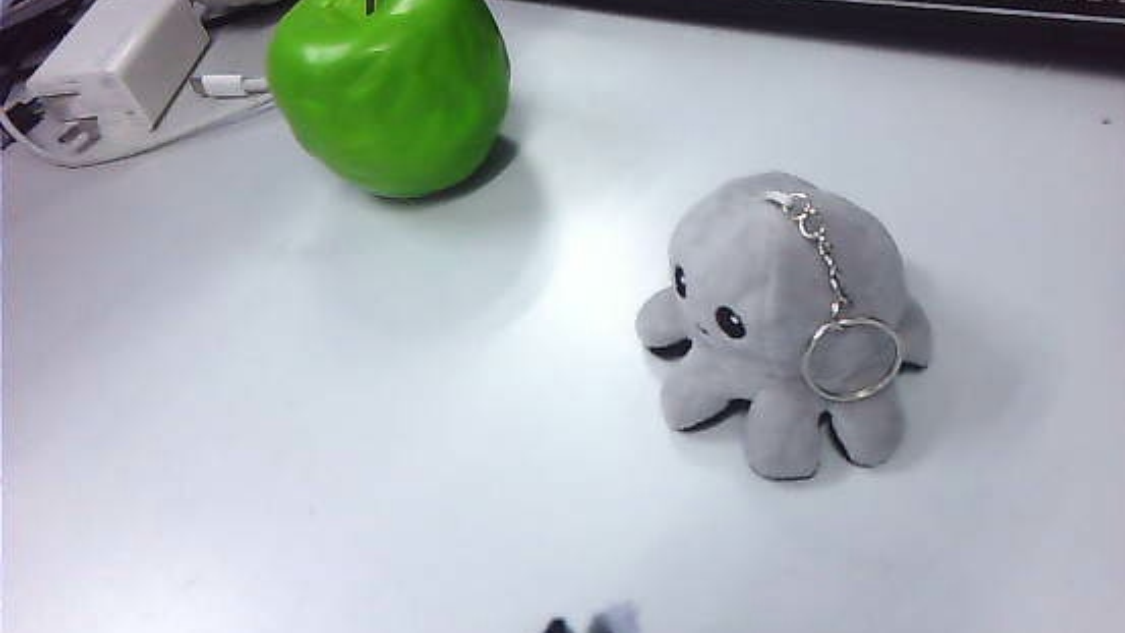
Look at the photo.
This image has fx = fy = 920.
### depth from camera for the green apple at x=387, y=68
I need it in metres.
The depth is 0.297 m.

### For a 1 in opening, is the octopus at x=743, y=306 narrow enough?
No.

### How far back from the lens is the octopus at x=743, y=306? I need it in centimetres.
Depth: 22.8 cm.

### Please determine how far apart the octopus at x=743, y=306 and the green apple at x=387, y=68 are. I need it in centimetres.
Somewhere around 14.8 cm.

